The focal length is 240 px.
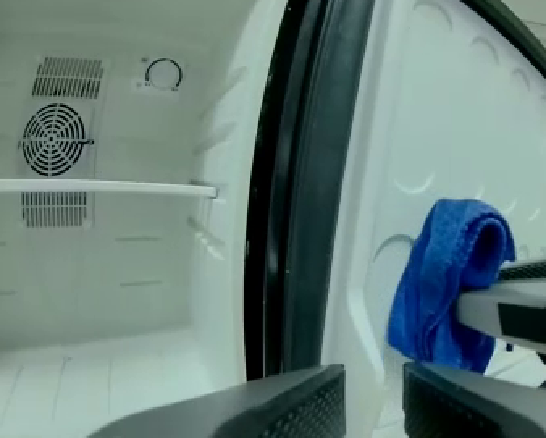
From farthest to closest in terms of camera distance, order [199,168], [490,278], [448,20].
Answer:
[199,168] > [448,20] > [490,278]

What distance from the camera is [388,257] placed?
14.9cm

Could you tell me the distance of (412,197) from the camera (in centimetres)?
14.4

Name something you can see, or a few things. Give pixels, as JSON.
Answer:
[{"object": "fan grille", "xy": [52, 139]}]

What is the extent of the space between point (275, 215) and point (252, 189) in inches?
1.59

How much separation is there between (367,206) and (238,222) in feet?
0.29

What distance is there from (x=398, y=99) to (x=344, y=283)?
12.0 cm

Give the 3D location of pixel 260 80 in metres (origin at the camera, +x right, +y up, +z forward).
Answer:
(-0.012, 0.091, 0.158)

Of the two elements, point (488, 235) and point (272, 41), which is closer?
point (488, 235)

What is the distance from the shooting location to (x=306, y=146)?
0.12 metres

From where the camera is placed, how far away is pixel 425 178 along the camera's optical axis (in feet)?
0.47

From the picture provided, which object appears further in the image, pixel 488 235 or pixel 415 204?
pixel 415 204

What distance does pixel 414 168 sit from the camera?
141mm

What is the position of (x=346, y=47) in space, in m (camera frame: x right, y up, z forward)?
(0.032, 0.091, 0.113)

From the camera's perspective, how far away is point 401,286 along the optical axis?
14.9 centimetres

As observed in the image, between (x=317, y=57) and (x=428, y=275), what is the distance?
0.452 feet

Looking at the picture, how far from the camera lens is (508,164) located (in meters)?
0.15

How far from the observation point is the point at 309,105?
4.74 inches
